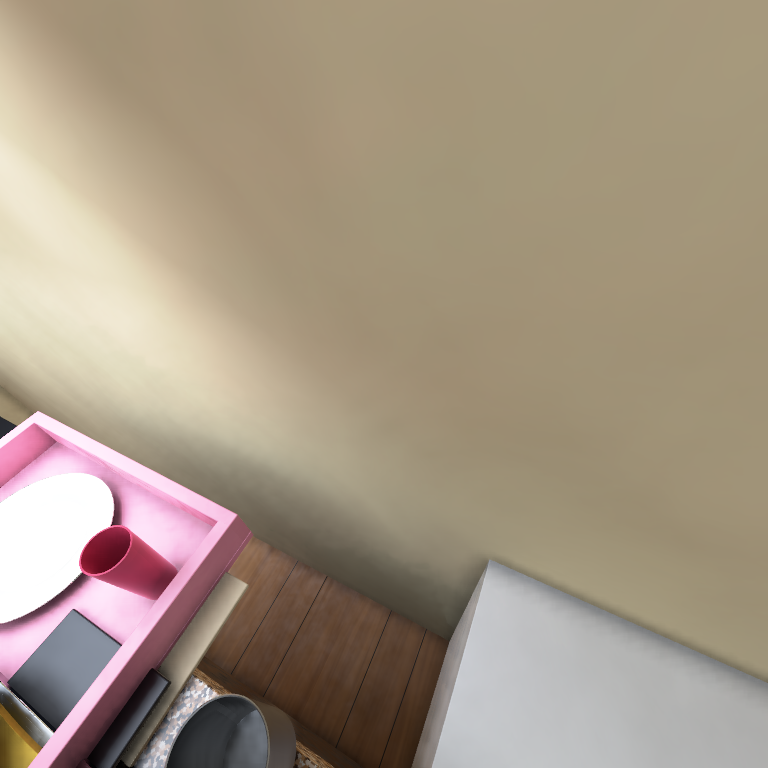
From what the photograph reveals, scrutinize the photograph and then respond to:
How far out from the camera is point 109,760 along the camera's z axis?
1.314 feet

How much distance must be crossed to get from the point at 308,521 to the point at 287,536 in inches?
11.85

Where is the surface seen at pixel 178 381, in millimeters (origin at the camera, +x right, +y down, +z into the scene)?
(-376, -5, 690)

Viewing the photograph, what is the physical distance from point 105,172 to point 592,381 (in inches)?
19.69

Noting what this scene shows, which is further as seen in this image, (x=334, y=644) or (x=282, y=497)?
(x=334, y=644)

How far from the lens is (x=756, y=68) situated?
157 mm

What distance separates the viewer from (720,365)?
9.70 inches

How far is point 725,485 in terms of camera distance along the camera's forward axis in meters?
0.311

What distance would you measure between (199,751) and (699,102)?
24.34 inches

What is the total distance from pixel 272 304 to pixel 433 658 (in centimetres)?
128.2

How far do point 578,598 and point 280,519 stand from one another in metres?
0.789

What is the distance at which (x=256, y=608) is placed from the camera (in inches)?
52.21

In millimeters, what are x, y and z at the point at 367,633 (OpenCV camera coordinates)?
(-55, 834, 1261)

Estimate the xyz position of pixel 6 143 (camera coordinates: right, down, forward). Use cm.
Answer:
(-42.0, -26.8, 41.9)

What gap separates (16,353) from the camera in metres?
1.104

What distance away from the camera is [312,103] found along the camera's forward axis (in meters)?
0.245

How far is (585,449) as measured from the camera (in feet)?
1.160

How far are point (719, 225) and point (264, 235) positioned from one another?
32.5 centimetres

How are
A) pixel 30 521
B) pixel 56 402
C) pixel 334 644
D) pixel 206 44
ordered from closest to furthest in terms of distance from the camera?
pixel 206 44, pixel 30 521, pixel 334 644, pixel 56 402

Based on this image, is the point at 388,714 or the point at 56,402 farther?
the point at 56,402

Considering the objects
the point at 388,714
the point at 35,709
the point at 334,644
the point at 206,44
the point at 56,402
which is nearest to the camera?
the point at 206,44

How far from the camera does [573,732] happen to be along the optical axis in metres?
0.484
